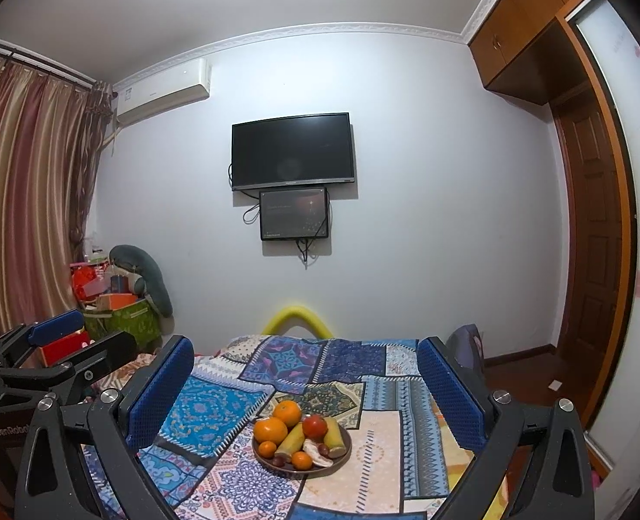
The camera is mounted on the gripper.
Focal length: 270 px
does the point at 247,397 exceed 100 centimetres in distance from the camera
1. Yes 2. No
2
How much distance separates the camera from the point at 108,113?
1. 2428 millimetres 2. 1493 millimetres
2
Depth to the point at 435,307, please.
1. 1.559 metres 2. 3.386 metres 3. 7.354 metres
1
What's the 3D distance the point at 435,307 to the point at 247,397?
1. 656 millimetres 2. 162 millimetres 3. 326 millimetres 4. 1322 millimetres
4
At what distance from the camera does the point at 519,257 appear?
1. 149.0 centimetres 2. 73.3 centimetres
1
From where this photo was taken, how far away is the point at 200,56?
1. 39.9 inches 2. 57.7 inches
2
